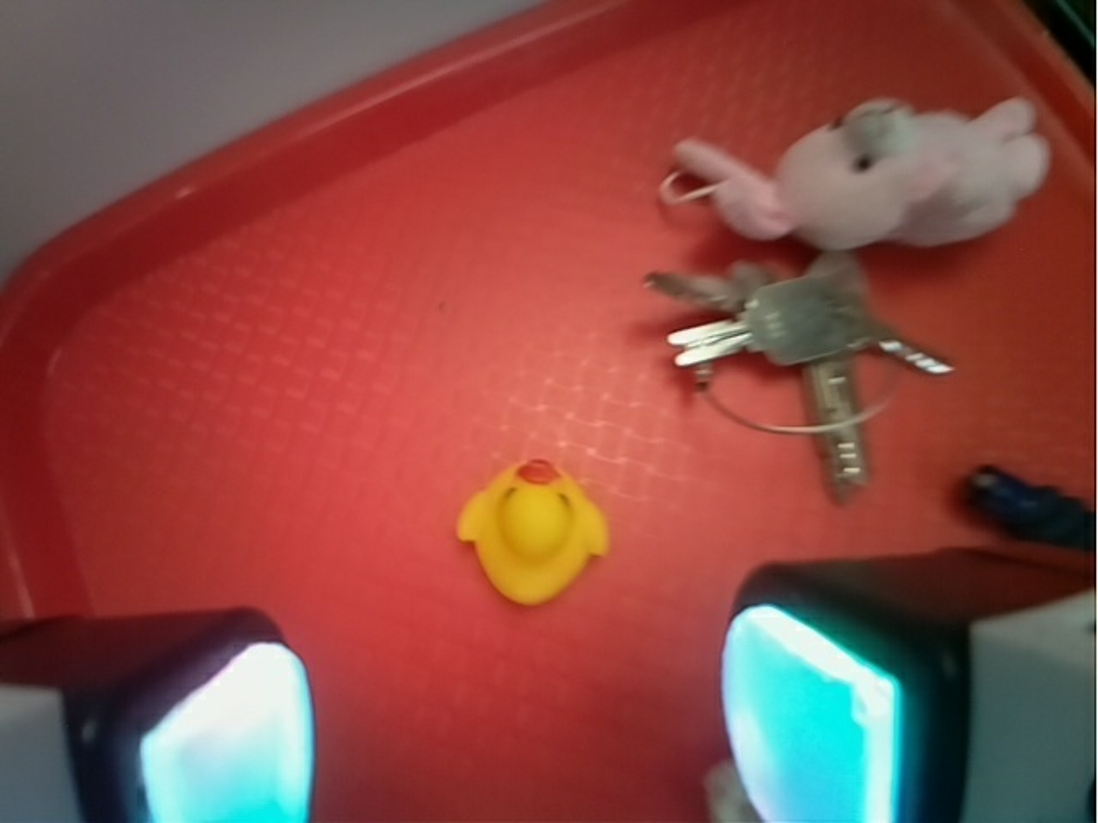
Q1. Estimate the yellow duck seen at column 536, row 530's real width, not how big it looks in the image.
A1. around 3.1cm

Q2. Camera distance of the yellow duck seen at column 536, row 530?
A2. around 13.1cm

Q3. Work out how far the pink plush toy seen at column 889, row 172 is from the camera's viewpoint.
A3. around 13.8cm

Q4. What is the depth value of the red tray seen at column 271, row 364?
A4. around 15.8cm

